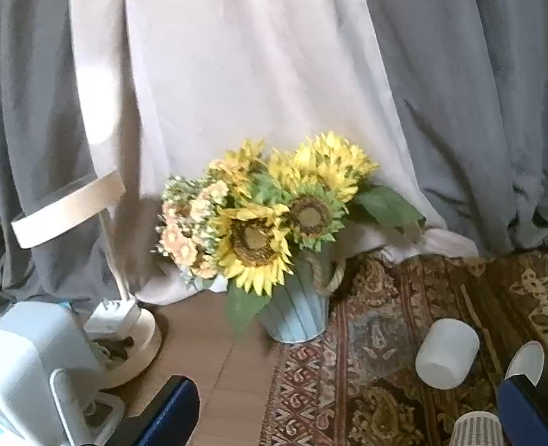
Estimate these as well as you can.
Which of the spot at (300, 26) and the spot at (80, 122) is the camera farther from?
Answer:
the spot at (80, 122)
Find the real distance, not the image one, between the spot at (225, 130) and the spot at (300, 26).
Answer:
approx. 7.1 in
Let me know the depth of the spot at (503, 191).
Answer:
approx. 18.1 in
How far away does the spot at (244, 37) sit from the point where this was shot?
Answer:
approx. 18.5 in
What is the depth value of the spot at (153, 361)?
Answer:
approx. 20.9 in
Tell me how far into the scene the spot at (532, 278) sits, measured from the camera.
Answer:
approx. 19.9 in
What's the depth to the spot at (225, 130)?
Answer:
approx. 20.4 in
